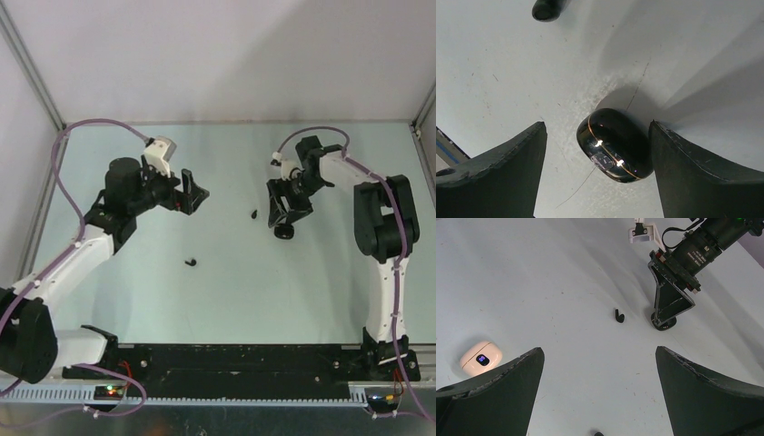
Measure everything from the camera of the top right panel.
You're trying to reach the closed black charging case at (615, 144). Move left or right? That's right.
